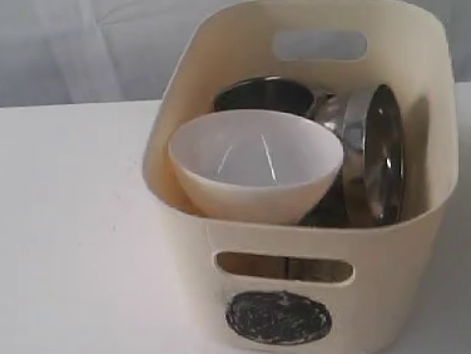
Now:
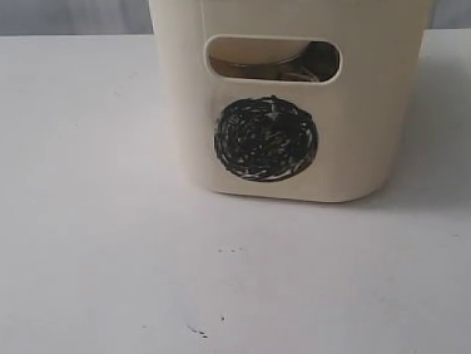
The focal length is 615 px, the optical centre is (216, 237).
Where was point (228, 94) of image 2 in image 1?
[238, 286]
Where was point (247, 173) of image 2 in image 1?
[260, 338]
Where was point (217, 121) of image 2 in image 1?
[228, 303]
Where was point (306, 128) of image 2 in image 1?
[319, 313]
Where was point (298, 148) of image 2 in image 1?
[311, 325]
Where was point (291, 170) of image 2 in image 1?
[304, 338]
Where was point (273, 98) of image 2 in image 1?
[285, 292]
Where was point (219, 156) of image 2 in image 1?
[231, 325]
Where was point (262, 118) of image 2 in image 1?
[274, 304]
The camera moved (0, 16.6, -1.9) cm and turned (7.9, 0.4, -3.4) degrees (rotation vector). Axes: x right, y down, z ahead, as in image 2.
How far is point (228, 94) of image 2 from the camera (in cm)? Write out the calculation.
Match in image 1: (238, 286)
Lens distortion: small
Corrected for the turn = (238, 286) rotated by (-7.9, -0.4, 3.4) degrees = (229, 374)
Shift in y = 374 - 94 = 280 px
Pixels from centre = 374 - 237 = 137 px
Depth = (focal length * move down - pixels from centre * move ahead) / shift = (615 * 16.6 - 137 * (-1.9)) / 280 = (10209 - (-260.3)) / 280 = 10469.3 / 280 = 37.4 cm
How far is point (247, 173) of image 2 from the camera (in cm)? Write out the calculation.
Match in image 1: (260, 338)
Lens distortion: small
Corrected for the turn = (260, 338) rotated by (-7.9, -0.4, 3.4) degrees = (248, 430)
Shift in y = 430 - 173 = 257 px
Pixels from centre = 430 - 237 = 193 px
Depth = (focal length * move down - pixels from centre * move ahead) / shift = (615 * 16.6 - 193 * (-1.9)) / 257 = (10209 - (-366.7)) / 257 = 10575.7 / 257 = 41.2 cm
